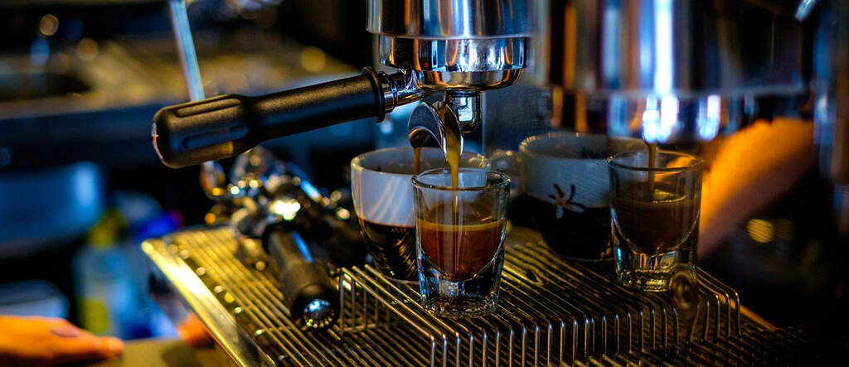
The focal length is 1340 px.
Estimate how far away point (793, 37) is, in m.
0.510
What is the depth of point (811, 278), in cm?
62.3
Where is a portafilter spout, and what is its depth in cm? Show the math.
Pixel: (445, 119)
Opposite edges: (408, 137), (480, 104)
Span in pixels = √((480 - 408)² + (137 - 104)²) = 79 px
True span ≈ 3.8 cm
Depth = focal length · true span / span in pixels = 1340 · 3.8 / 79 = 64.5 cm
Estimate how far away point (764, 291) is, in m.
0.646
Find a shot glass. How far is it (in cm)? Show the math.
Pixel: (460, 241)
Opposite edges: (458, 317), (462, 168)
Span in pixels = √((462 - 458)² + (317 - 168)²) = 149 px
True span ≈ 7.1 cm
Depth = focal length · true span / span in pixels = 1340 · 7.1 / 149 = 63.9 cm
